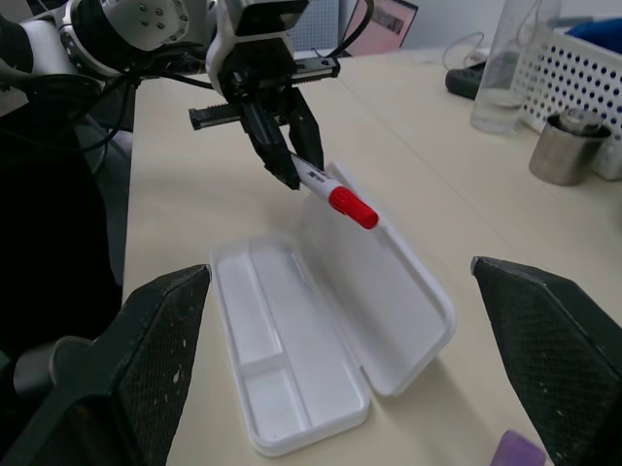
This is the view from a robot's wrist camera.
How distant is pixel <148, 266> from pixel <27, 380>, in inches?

6.9 in

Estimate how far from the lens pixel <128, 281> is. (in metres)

It's roughly 0.356 m from the lens.

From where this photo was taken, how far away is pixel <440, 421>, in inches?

I'd estimate 10.4 in.

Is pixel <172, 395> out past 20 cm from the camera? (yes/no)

No

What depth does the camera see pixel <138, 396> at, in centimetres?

Looks like 6.2 cm.

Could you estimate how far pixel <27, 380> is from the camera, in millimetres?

The camera is 386 mm from pixel <27, 380>.

